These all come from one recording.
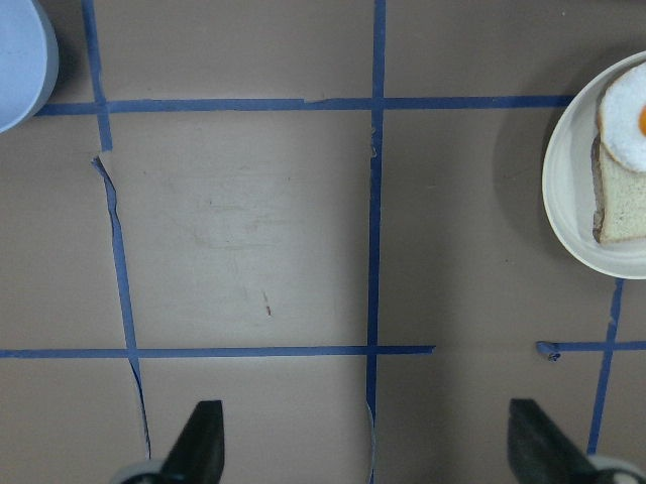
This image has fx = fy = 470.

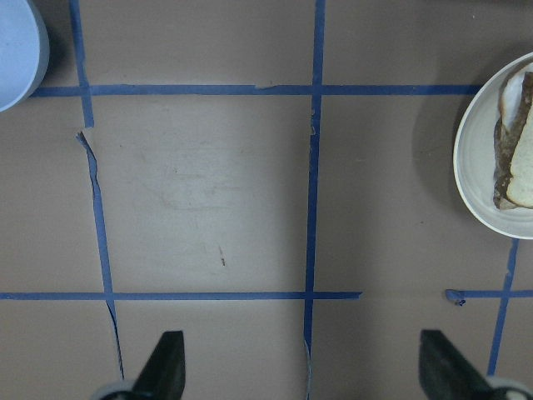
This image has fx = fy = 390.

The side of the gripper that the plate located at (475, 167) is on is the right.
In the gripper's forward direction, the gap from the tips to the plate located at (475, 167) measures 26.5 cm.
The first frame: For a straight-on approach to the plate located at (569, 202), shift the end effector 20.5 cm right and 6.5 cm up.
